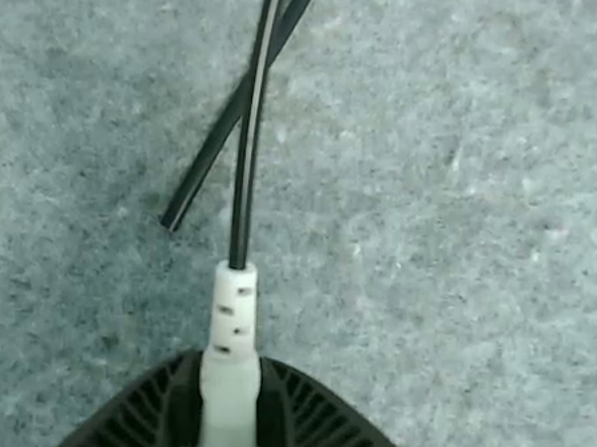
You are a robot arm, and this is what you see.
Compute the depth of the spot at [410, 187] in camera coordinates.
0.176m.
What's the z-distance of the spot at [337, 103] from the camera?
0.184m.
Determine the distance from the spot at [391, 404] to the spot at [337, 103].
0.089m.
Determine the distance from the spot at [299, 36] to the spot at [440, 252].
0.080m.
